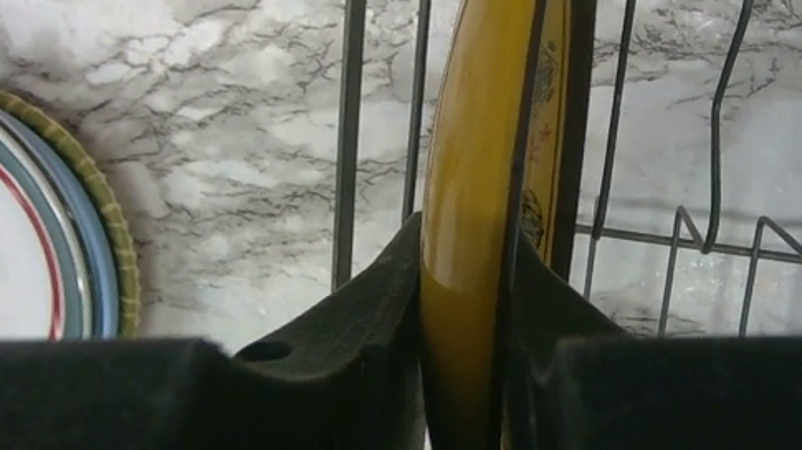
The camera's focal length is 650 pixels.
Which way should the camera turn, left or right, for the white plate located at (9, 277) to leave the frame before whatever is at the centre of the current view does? right
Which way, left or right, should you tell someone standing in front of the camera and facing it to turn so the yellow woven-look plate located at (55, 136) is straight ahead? right
